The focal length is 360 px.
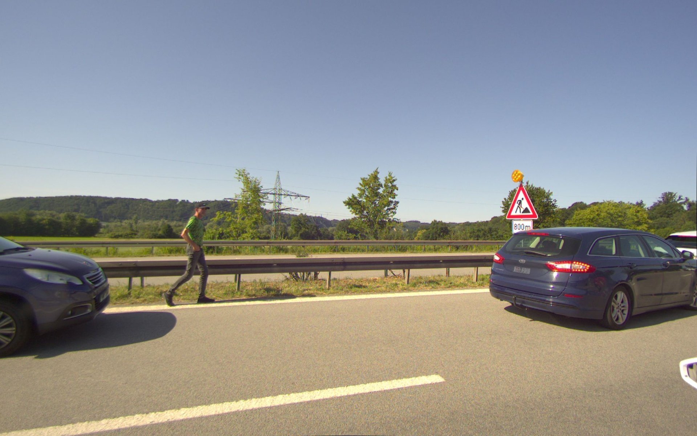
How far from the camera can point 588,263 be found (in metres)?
5.17

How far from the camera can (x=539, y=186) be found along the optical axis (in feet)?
128

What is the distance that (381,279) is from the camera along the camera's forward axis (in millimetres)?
8845

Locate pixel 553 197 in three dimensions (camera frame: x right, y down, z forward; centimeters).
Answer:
(2213, -245, 3903)

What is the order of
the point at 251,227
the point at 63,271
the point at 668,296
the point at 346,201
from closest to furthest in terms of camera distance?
the point at 63,271 → the point at 668,296 → the point at 251,227 → the point at 346,201

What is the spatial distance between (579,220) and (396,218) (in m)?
30.7

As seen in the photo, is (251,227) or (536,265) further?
(251,227)

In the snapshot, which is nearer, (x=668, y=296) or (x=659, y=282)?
(x=659, y=282)

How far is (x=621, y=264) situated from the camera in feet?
17.9

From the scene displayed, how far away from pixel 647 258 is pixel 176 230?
7.75 meters

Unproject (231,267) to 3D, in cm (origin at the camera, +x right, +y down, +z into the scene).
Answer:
(-239, 91, 712)

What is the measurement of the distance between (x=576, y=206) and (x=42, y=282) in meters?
51.6

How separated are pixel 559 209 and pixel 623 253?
123 feet

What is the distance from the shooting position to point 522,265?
5821 mm

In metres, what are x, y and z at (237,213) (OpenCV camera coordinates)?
(-8.02, -0.51, 25.12)

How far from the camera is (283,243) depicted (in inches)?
944

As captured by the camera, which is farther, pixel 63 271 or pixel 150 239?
pixel 150 239

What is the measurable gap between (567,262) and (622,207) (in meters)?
45.4

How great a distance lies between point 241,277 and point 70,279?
15.3ft

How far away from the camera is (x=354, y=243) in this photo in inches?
990

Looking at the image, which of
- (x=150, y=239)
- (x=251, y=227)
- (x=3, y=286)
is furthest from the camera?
(x=251, y=227)

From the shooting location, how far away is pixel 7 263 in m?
3.85

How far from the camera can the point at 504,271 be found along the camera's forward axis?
5.93 m
